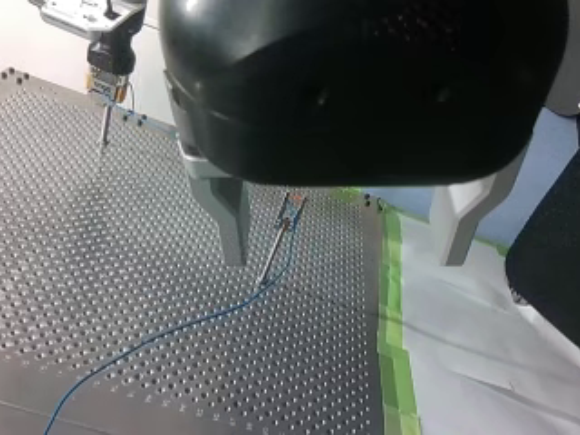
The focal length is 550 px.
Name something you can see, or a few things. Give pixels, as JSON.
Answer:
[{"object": "clip", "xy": [290, 209]}, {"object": "cable", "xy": [171, 328]}]

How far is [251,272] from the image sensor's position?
2.841 feet

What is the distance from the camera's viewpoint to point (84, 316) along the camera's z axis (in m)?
0.694

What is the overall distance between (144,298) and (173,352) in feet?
0.323

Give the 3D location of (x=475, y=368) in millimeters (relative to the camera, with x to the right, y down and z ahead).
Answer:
(296, 242, 869)

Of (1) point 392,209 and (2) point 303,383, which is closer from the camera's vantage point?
(2) point 303,383

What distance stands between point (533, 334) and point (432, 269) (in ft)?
0.713

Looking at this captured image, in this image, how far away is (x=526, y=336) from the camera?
1.000m

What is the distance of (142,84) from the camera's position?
156.2 centimetres

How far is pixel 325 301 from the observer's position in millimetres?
869

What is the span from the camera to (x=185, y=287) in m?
0.793

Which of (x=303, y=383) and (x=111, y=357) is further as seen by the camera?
(x=303, y=383)

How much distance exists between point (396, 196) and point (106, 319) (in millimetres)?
796

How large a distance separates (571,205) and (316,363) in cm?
61.5

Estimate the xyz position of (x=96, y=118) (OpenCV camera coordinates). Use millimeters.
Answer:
(-375, -192, 1088)

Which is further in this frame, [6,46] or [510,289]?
[6,46]

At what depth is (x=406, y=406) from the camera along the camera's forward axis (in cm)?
74.8

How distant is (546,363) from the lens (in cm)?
94.6
